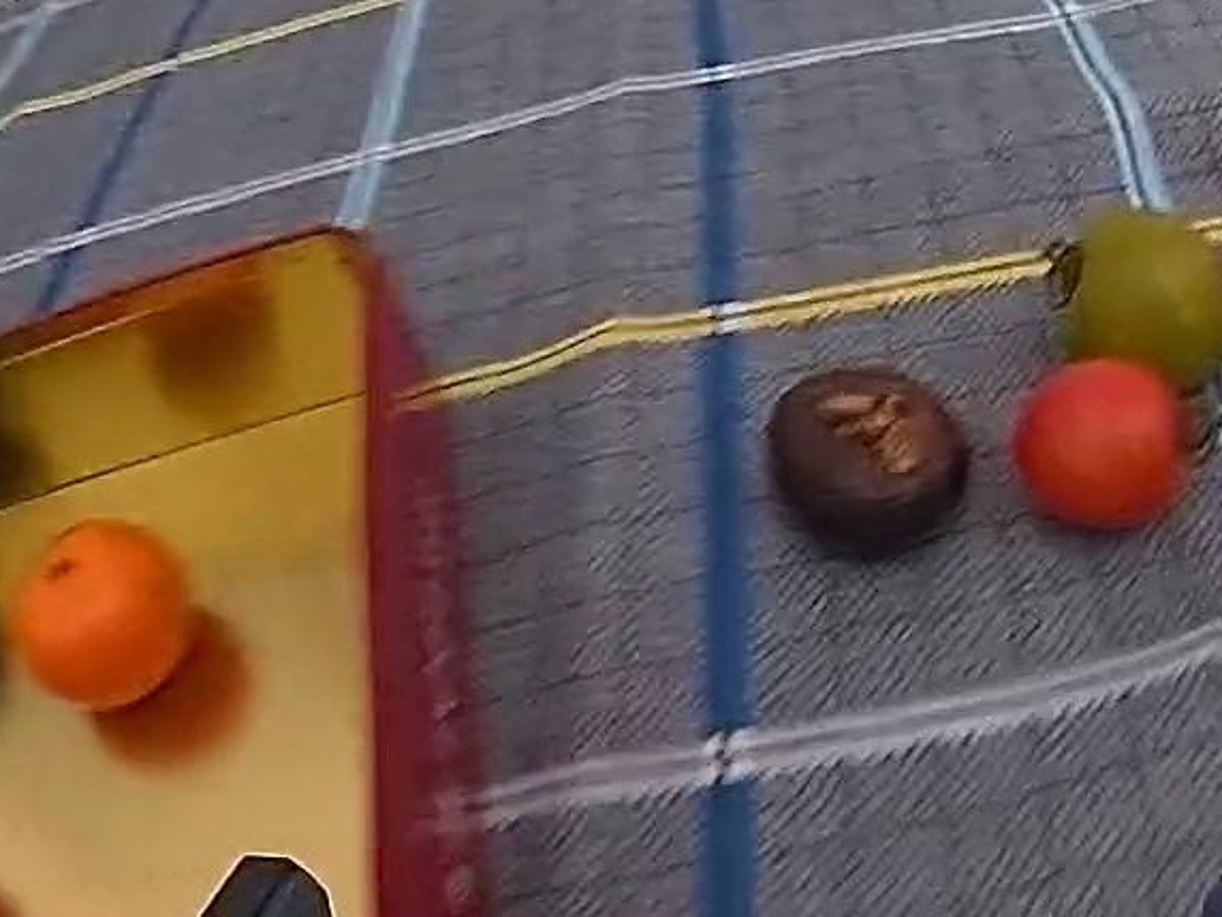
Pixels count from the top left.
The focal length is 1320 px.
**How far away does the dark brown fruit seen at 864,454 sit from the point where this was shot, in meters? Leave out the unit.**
0.235

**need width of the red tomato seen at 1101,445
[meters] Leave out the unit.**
0.031

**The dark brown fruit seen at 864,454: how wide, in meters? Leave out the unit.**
0.036

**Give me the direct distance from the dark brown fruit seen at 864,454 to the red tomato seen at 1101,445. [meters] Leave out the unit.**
0.042

